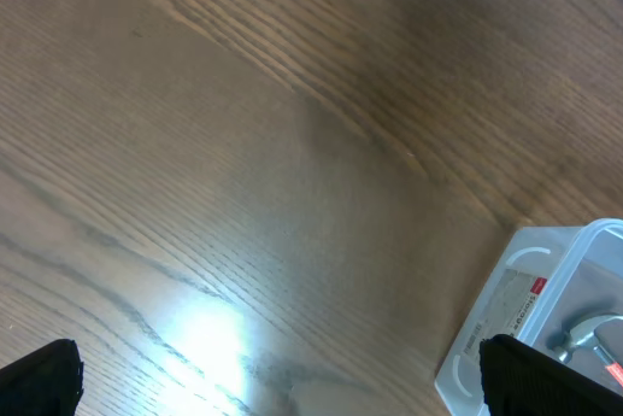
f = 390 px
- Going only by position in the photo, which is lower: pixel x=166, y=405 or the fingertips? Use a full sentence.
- Pixel x=166, y=405 is lower in the photo.
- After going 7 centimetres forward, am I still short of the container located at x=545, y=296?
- yes
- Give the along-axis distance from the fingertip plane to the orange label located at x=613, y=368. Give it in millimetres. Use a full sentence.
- Moving straight along its axis, the tool tip reaches the level of the orange label located at x=613, y=368 after 175 millimetres.
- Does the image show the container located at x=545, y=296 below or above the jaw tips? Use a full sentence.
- In the image, the container located at x=545, y=296 is above the jaw tips.
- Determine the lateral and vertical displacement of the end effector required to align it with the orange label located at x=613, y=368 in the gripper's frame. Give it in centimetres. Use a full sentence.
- The in-plane displacement from the gripper axis to the orange label located at x=613, y=368 amounts to 27.9 centimetres to the right and 19.5 centimetres down.
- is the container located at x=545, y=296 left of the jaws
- no
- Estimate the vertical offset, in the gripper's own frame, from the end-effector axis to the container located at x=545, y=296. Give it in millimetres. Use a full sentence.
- In the gripper's own frame, the vertical correction needed to align with the container located at x=545, y=296 is 82 millimetres down.
